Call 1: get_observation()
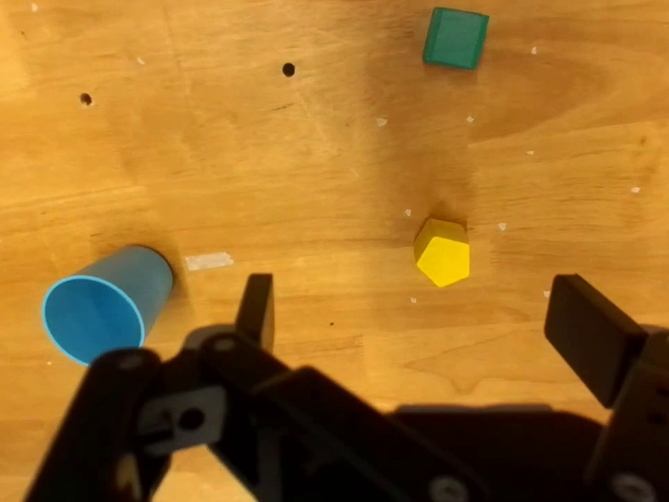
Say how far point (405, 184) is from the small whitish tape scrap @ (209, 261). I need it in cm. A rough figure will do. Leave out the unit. 17
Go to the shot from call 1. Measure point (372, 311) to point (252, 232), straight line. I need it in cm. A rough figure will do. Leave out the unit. 12
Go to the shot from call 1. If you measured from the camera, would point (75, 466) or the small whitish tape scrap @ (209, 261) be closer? point (75, 466)
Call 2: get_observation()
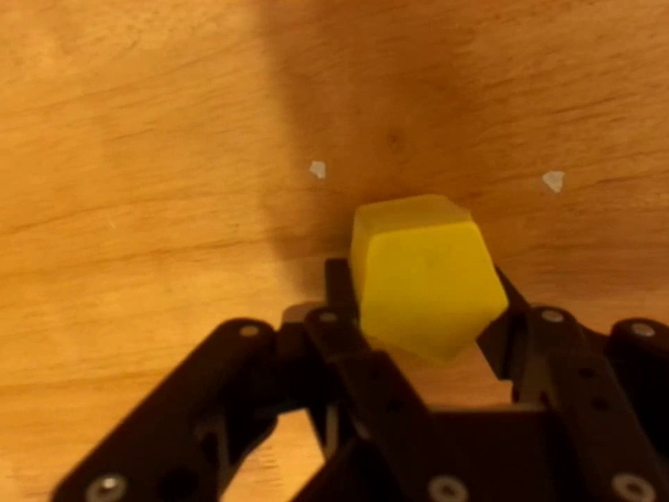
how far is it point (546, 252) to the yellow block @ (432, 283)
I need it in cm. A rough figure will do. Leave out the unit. 6
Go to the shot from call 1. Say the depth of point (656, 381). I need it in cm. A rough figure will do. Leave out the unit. 10
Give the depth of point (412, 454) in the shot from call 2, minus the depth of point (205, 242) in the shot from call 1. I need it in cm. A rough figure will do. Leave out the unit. -35
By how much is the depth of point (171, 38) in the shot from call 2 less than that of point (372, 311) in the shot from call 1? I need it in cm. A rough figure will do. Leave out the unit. 27
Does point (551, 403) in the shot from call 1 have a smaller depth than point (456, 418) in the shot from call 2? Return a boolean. false
